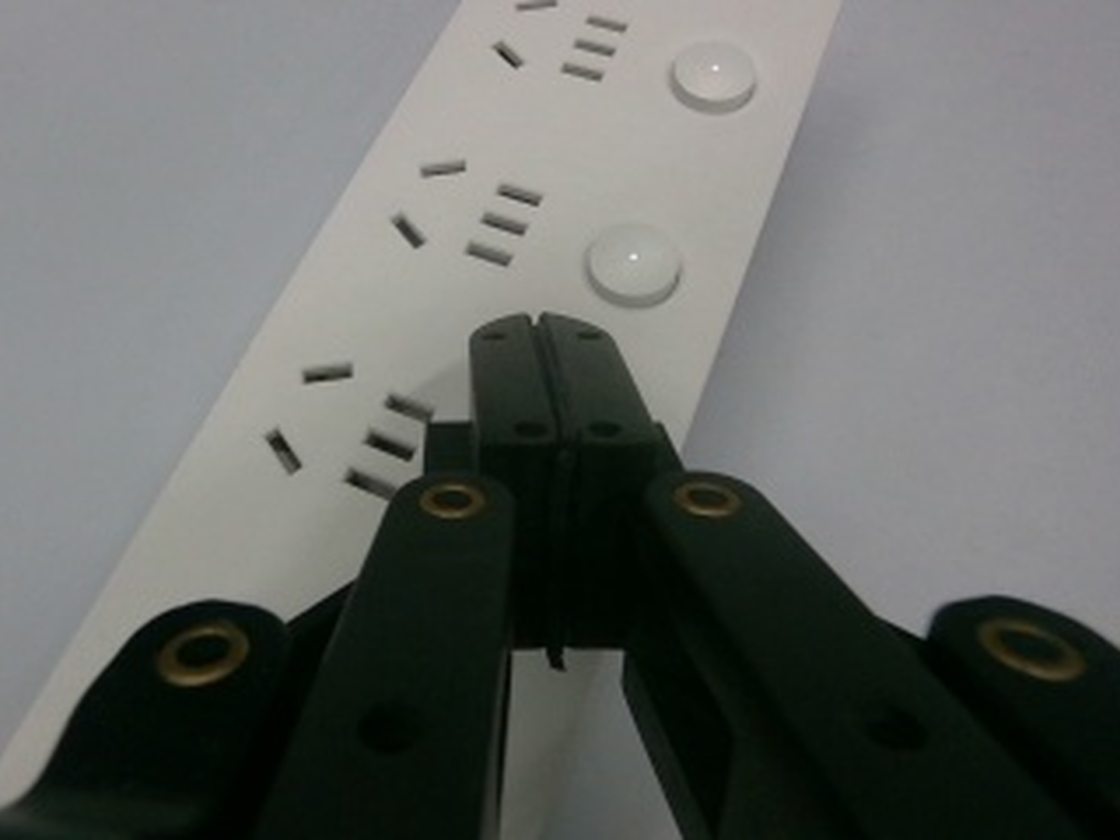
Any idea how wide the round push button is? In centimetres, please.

1.5

